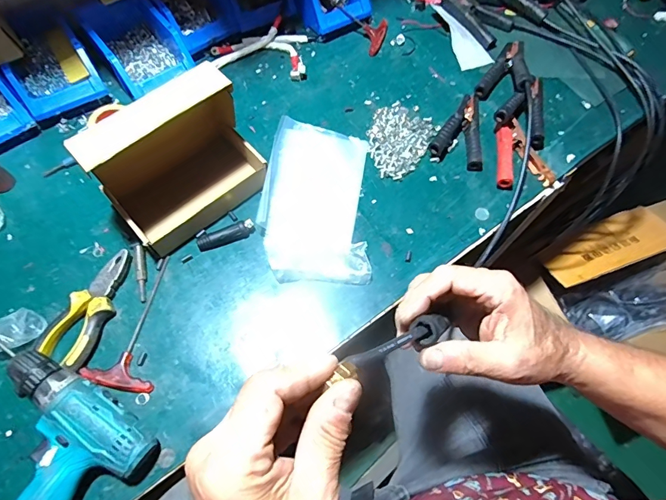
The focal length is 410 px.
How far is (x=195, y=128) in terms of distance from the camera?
62.6cm

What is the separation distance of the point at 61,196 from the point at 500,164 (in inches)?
26.37

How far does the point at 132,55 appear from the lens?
0.693 metres

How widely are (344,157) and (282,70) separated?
216 millimetres

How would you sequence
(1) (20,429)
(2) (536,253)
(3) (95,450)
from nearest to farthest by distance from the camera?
(3) (95,450) < (1) (20,429) < (2) (536,253)

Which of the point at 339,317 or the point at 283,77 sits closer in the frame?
the point at 339,317

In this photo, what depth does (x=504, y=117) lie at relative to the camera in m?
0.636

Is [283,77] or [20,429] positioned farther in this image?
[283,77]

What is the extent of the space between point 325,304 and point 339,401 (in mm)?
335

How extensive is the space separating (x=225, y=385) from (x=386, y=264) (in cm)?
26.6

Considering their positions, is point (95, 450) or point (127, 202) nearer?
point (95, 450)

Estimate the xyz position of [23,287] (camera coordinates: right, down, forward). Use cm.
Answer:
(-41.5, 5.0, 54.4)

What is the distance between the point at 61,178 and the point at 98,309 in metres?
0.241

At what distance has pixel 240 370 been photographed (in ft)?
1.684

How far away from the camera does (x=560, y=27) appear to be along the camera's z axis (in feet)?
2.499

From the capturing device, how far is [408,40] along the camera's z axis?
0.759 m

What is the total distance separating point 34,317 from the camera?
0.514 metres

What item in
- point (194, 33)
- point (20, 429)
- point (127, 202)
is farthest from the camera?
point (194, 33)

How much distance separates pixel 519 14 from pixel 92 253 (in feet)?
2.816

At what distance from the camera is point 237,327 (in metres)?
0.535

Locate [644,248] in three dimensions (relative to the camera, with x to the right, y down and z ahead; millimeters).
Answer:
(839, -4, 1093)

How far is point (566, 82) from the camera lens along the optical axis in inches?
28.77

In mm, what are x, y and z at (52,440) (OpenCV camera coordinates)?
(-296, 201, 429)
